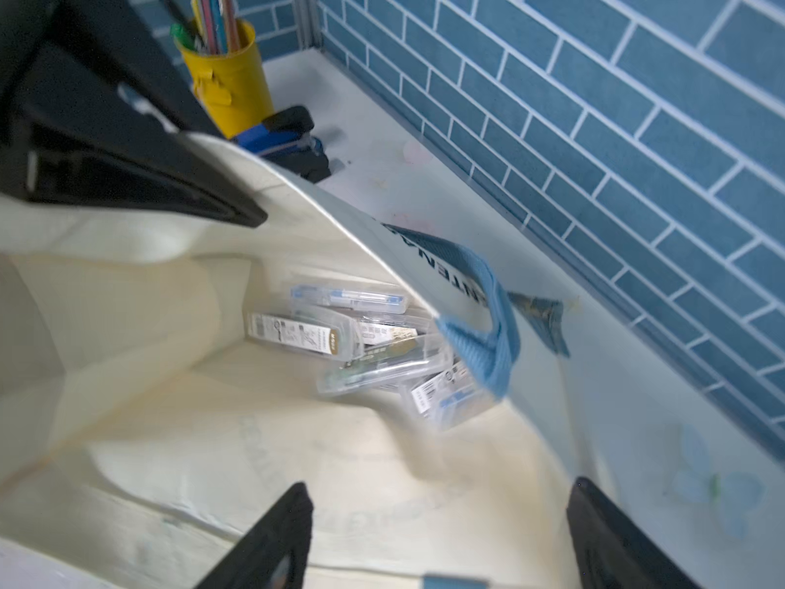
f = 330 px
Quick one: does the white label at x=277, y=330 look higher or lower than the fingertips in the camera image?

higher

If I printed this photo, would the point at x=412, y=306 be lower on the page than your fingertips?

no

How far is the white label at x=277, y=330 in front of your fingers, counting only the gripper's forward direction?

0.214 m

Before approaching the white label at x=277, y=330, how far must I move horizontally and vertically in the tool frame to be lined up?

0.151 m to the left, 0.077 m down

